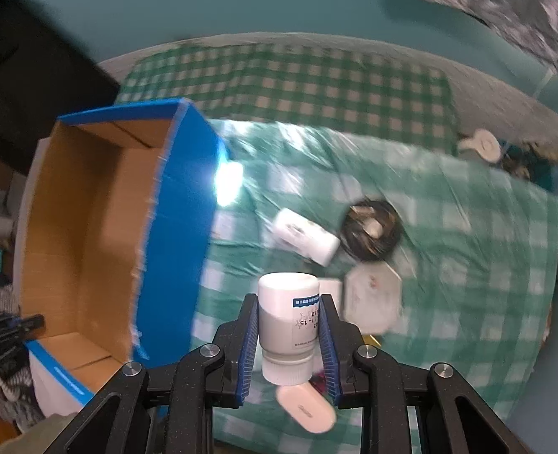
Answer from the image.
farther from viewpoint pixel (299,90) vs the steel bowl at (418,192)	steel bowl not found
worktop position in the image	(486,268)
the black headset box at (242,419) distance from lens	black headset box not found
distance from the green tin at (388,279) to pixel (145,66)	no green tin visible
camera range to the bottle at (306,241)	0.227 m
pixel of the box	(88,235)
